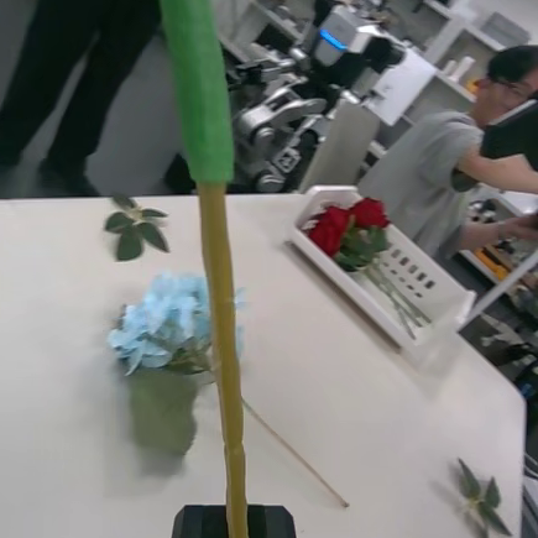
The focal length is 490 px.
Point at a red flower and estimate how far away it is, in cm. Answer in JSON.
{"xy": [367, 212], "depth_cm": 100.5}
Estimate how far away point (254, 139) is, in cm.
236.1
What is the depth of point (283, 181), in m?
2.62
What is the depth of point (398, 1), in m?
5.52
